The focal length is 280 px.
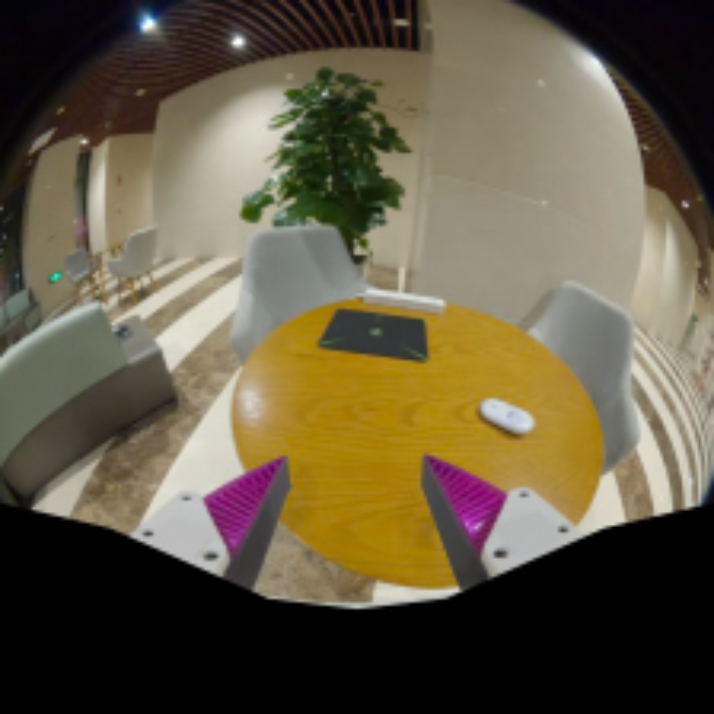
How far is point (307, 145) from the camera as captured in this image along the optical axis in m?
1.140

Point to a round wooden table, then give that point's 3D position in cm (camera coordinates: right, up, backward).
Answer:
(384, 431), at (4.2, -12.0, -43.0)

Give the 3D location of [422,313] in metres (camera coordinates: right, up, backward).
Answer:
(0.189, 0.122, -0.792)

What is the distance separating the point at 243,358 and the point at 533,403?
884mm

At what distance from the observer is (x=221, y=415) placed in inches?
54.68

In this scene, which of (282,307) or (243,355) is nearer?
(243,355)

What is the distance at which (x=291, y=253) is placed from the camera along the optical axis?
127.3cm

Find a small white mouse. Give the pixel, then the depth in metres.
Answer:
[508,415], 0.429 metres

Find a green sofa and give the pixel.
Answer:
(65, 390)

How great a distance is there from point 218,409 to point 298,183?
58.05 inches

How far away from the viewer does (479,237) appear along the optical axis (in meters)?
1.078

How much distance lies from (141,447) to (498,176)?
2180mm

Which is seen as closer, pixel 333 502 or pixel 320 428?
pixel 333 502

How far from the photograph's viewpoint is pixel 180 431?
123.8cm

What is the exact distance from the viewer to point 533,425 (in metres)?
0.441

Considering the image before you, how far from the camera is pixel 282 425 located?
42.5 centimetres

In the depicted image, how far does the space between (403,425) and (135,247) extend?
3.201 meters

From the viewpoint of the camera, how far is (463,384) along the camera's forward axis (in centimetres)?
53.8

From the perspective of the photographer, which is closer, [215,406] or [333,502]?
[333,502]

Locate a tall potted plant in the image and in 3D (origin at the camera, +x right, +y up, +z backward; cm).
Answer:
(329, 154), at (-16.0, 117.2, -130.5)

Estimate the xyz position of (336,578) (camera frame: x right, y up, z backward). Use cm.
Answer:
(-7.4, -78.2, -74.0)
